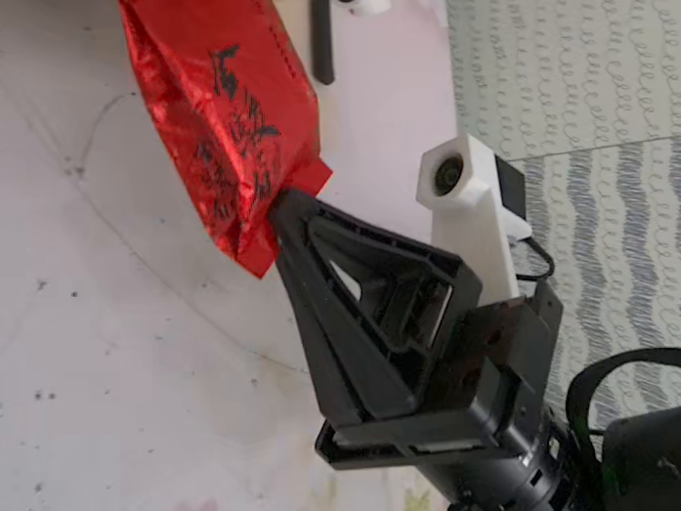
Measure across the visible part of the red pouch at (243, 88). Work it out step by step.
True size ≈ 4.9 cm
Edges: (157, 126), (300, 64)
Size in the image = √((300 - 157)² + (126 - 64)²) = 156 px
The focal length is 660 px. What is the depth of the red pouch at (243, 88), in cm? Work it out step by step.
Depth = focal length × true size / size in the image = 660 × 4.9 / 156 = 20.7 cm
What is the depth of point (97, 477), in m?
0.295
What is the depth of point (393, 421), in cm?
22.7
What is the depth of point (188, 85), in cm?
18.6
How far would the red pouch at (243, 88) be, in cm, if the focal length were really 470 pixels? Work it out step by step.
Depth = focal length × true size / size in the image = 470 × 4.9 / 156 = 14.8 cm
